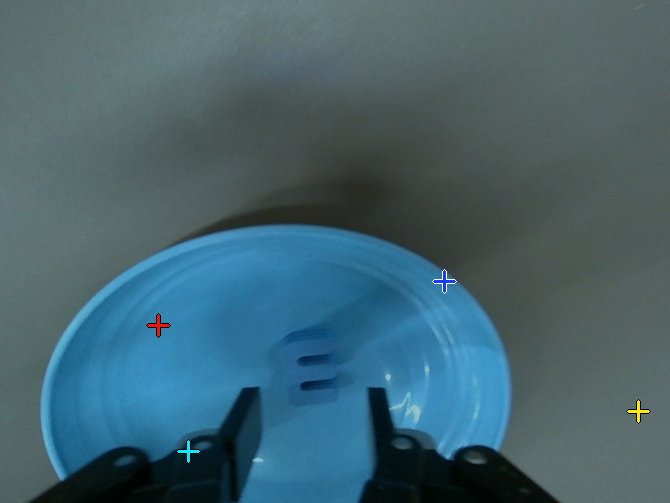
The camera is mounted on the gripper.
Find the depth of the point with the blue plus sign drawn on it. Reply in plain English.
Along the camera's viewing axis, the point with the blue plus sign drawn on it is 6.0 in out.

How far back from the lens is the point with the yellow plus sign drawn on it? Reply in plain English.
In this image, the depth of the point with the yellow plus sign drawn on it is roughly 9.0 in.

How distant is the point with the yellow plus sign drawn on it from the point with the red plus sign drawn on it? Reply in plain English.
The distance from the point with the red plus sign drawn on it to the point with the yellow plus sign drawn on it is 10.2 in.

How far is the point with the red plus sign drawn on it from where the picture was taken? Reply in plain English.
Relative to the camera, the point with the red plus sign drawn on it sits at a depth of 6.7 in.

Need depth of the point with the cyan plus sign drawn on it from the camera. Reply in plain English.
The depth of the point with the cyan plus sign drawn on it is 4.5 in.

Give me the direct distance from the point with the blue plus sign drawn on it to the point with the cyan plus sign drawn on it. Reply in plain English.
The straight-line distance between the point with the blue plus sign drawn on it and the point with the cyan plus sign drawn on it is 4.0 in.

